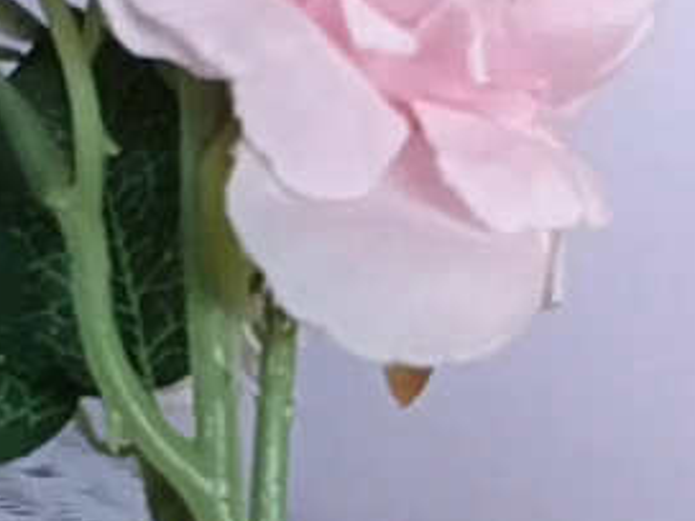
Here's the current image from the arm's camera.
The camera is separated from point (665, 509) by 28.1 inches.
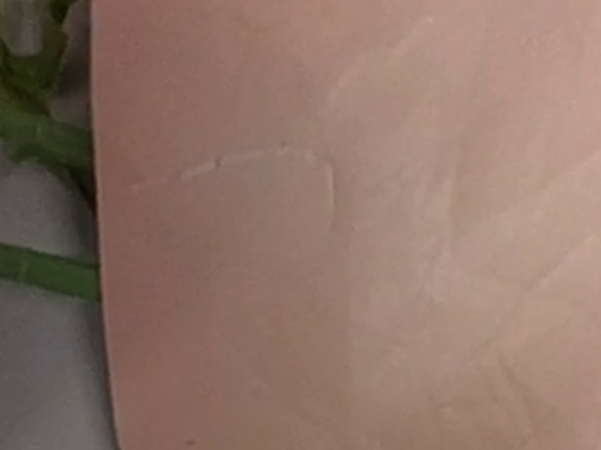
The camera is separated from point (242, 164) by 3.8 inches.
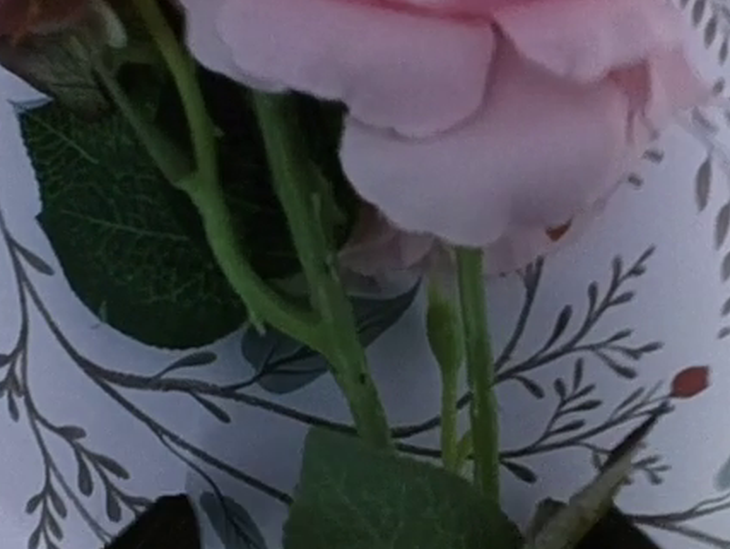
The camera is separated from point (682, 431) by 4.1 inches.
